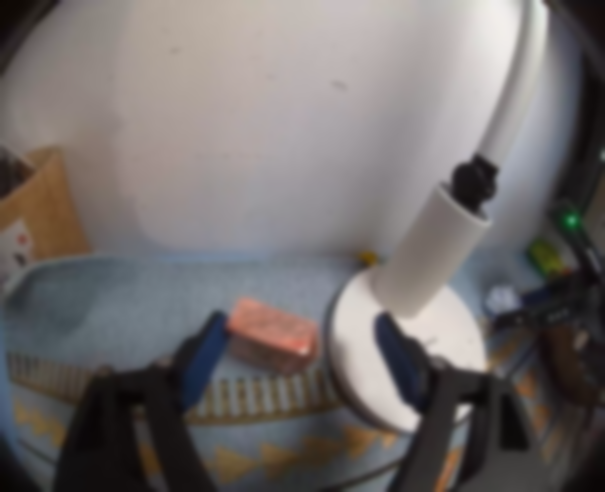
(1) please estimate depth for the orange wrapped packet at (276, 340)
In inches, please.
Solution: 3.6 inches.
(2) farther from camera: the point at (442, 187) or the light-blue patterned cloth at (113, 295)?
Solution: The light-blue patterned cloth at (113, 295).
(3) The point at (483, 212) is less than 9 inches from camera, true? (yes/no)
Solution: Yes.
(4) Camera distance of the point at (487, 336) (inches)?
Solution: 7.0 inches.
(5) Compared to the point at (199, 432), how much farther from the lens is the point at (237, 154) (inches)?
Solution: 2.0 inches.
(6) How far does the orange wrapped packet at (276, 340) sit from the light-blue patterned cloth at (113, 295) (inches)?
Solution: 5.5 inches.
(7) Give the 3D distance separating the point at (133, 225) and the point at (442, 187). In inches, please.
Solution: 8.9 inches.
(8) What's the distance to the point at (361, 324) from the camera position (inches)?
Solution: 5.9 inches.
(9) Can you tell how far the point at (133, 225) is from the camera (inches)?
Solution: 6.2 inches.
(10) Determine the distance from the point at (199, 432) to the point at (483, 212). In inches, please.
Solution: 8.3 inches.
